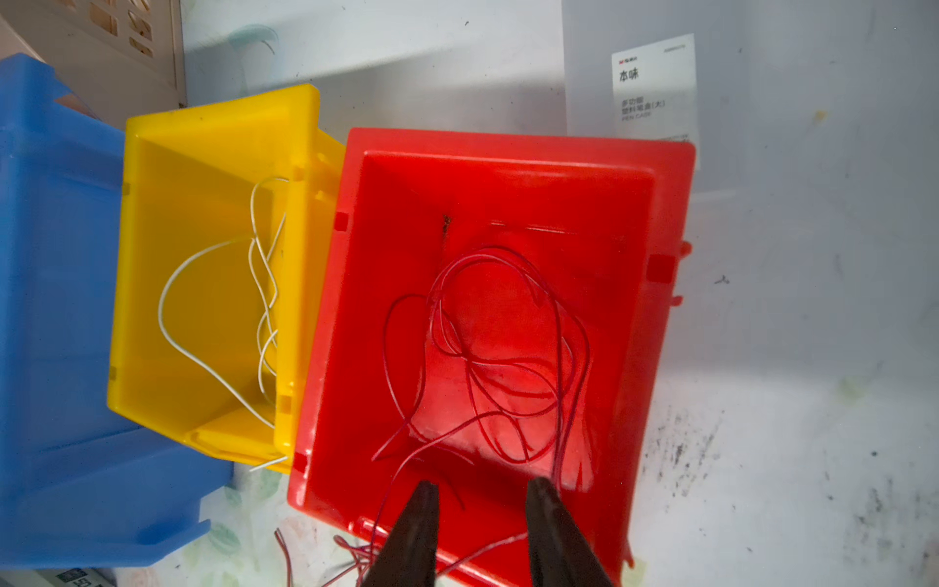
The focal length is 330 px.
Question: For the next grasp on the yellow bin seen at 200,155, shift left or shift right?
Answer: Hmm, left.

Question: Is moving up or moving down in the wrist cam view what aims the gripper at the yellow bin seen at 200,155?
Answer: Nudge it up.

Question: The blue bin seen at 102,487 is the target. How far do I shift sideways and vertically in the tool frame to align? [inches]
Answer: The gripper should go 7.7in left and 2.7in down.

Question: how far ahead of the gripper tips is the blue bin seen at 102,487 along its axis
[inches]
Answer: Estimated 1.9in.

